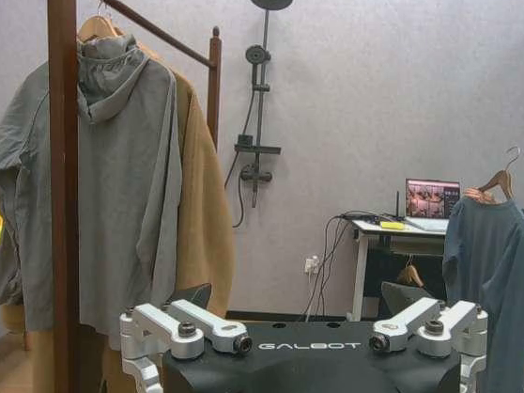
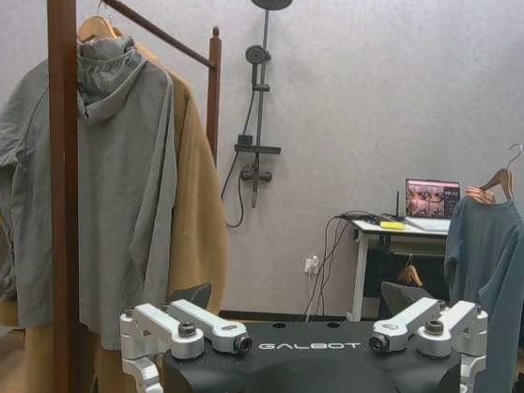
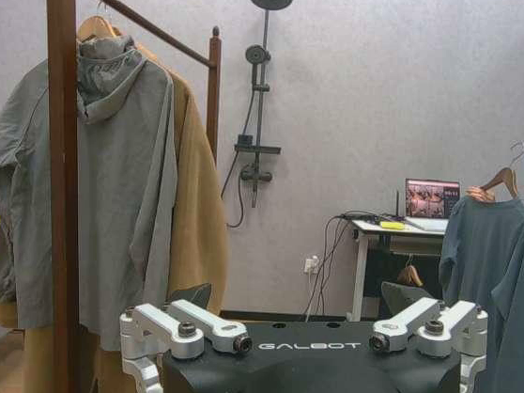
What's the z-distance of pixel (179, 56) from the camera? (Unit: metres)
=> 2.24 m
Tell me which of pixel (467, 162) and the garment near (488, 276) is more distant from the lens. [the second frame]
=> Pixel (467, 162)
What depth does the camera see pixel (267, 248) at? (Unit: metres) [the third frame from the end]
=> 2.35 m
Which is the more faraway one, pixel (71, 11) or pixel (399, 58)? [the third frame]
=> Pixel (399, 58)
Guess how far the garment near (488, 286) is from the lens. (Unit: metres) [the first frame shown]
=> 1.12 m
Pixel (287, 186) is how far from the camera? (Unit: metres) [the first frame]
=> 2.31 m
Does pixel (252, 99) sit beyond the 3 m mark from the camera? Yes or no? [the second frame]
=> No
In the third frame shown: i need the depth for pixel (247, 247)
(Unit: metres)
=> 2.35 m
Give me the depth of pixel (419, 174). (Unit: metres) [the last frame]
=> 2.29 m
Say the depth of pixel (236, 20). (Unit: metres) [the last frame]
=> 2.22 m
